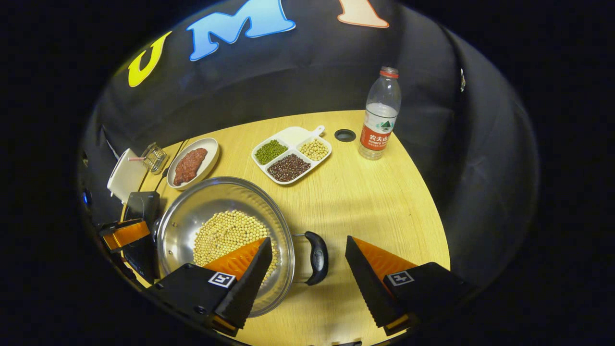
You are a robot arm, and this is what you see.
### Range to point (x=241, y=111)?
roughly 46.0cm

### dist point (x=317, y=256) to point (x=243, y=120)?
roughly 53.4cm

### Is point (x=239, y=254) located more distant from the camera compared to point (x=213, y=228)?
no

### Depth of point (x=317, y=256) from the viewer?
roughly 15.0cm

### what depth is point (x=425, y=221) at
roughly 20.7cm

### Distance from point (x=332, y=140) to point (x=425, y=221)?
roughly 29.5cm

